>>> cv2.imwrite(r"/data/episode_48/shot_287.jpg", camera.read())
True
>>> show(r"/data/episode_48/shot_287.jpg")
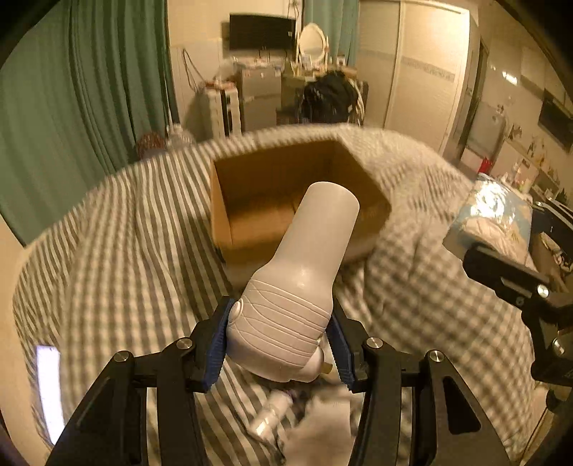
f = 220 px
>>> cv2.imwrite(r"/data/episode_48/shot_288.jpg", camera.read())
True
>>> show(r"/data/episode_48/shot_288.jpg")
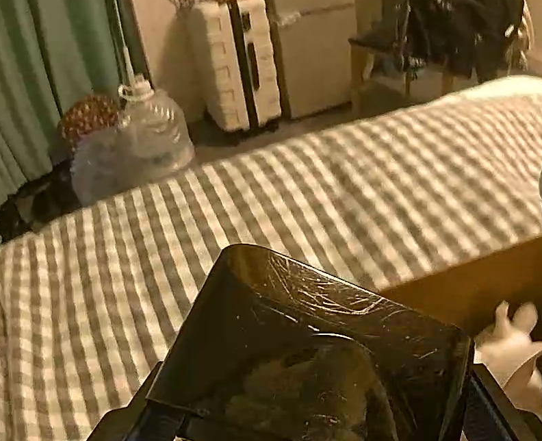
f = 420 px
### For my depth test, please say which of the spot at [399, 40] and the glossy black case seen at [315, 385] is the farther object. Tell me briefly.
Looks like the spot at [399, 40].

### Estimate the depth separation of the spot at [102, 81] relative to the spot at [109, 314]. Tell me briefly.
About 1.655 meters further away.

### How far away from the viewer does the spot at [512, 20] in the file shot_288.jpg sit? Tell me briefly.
Roughly 1.050 meters.

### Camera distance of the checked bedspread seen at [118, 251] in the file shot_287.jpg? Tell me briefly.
Depth: 0.249 meters.

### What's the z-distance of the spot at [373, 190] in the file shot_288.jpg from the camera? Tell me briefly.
About 0.346 meters.

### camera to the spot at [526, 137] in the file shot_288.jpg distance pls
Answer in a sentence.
The spot at [526, 137] in the file shot_288.jpg sits about 0.397 meters away.

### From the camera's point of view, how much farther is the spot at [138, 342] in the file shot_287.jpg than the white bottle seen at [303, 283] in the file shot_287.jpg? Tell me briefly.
By about 0.086 meters.

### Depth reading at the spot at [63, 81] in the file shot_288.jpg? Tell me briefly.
1.856 meters from the camera.

